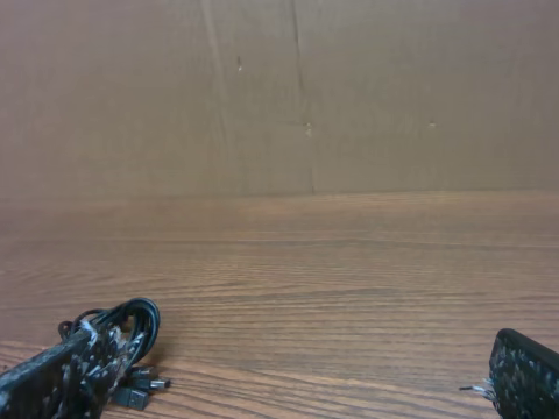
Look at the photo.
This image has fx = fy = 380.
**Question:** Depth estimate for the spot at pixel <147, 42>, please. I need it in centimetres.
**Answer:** 63.5

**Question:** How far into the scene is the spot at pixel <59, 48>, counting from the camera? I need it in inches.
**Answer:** 27.2

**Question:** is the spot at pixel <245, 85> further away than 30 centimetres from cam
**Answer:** Yes.

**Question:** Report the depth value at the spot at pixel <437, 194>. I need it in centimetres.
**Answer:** 57.1

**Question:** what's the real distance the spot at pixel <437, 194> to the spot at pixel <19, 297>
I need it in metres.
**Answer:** 0.594

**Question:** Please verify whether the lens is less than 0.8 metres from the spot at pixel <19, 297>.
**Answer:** Yes.

